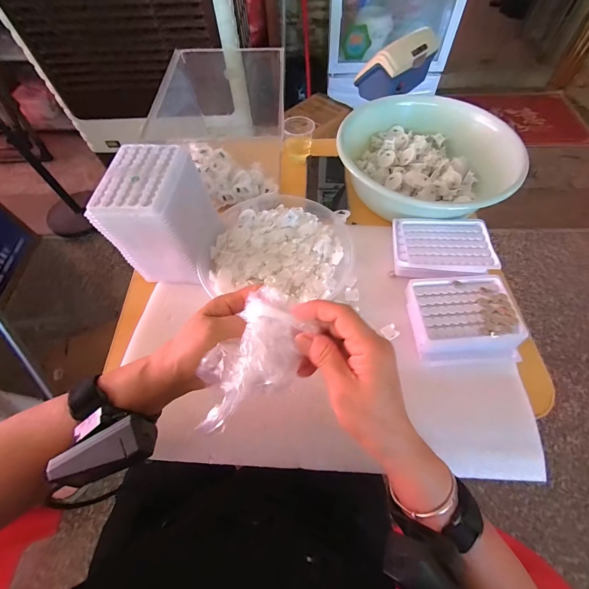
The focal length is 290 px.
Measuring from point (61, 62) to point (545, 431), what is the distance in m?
2.041

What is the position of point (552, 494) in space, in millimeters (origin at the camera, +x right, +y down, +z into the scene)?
(821, 637, 874)

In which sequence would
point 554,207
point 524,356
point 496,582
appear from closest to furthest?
point 496,582
point 524,356
point 554,207

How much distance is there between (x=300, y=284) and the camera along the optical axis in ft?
1.450

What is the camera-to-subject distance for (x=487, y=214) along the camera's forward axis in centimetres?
199.1

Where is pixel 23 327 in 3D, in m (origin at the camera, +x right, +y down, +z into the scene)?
(-1.030, 0.131, 1.134)

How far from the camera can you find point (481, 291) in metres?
0.389

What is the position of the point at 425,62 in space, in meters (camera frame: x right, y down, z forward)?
(0.414, -0.730, 0.924)

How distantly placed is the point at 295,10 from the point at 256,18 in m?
0.551

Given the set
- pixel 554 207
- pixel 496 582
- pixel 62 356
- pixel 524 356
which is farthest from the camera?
pixel 554 207

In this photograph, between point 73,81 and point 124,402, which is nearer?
point 124,402

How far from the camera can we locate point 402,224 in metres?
0.452

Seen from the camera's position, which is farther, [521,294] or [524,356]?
[521,294]

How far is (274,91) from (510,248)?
1427 millimetres

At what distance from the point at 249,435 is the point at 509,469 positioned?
0.306m

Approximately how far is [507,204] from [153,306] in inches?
88.72

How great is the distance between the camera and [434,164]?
0.539 m

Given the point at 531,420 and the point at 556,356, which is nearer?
the point at 531,420

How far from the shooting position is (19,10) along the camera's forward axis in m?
0.891

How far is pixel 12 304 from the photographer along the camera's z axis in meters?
1.218

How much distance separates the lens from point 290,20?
168.9 centimetres

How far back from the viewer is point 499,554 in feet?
0.746

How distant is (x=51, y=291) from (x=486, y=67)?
284.6cm
